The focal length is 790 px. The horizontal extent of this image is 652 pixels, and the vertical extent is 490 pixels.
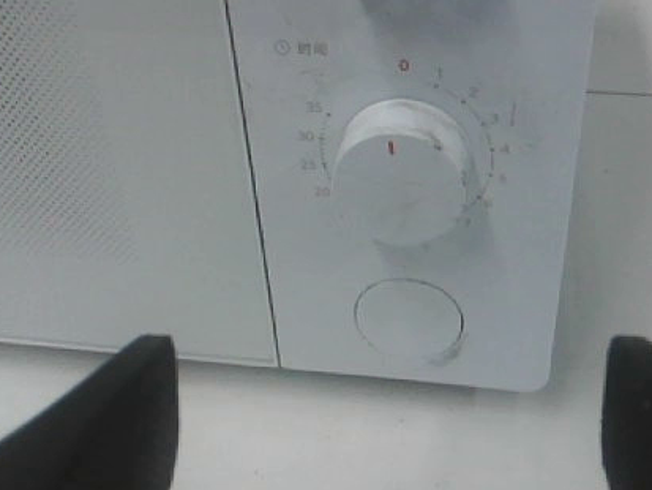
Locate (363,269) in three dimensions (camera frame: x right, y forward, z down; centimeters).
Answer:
(1.2, 24.8, 0.8)

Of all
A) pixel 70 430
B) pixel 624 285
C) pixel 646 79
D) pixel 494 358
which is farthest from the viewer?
pixel 646 79

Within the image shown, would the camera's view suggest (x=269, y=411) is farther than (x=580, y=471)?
Yes

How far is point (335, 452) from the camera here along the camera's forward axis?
0.276 metres

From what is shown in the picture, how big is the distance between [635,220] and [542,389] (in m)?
0.120

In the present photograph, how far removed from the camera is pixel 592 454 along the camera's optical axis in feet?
0.875

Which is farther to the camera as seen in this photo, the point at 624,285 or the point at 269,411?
the point at 624,285

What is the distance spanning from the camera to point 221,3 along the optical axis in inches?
7.98

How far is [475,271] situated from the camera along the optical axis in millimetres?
239

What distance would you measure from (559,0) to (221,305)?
0.492 ft

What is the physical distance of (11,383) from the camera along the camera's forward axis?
312 millimetres

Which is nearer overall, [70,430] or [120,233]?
[70,430]

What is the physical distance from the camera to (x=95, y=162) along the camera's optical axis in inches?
9.68

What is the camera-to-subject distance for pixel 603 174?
15.59 inches

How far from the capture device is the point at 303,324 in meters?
0.270

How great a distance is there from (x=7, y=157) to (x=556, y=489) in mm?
202

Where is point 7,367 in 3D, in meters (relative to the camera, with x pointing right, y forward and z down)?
(-0.120, 0.318, 0.046)

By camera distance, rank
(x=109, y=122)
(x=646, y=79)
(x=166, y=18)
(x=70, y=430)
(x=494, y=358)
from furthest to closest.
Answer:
(x=646, y=79) > (x=494, y=358) > (x=109, y=122) > (x=166, y=18) > (x=70, y=430)

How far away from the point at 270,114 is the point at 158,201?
0.052 m

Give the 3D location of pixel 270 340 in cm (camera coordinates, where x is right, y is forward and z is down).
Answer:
(-1.9, 27.8, 3.3)

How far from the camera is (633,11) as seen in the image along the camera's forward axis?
1.812 ft

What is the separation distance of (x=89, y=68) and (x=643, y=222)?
0.260m

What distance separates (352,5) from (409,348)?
0.395ft
